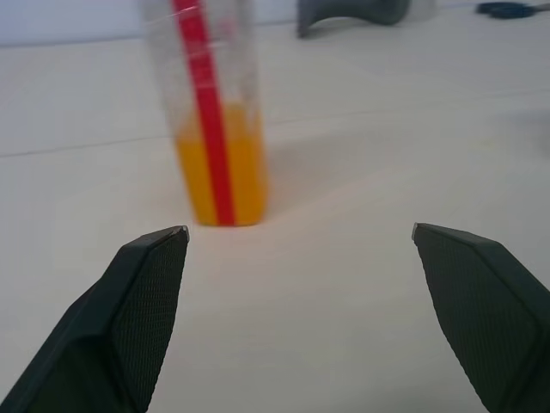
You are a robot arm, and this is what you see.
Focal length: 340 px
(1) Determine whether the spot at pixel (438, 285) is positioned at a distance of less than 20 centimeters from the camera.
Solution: yes
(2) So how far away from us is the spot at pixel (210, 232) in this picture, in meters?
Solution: approx. 0.210 meters
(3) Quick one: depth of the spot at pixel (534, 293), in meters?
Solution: approx. 0.063 meters
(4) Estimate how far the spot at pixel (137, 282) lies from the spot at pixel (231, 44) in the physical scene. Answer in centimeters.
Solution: approx. 13.7 centimeters
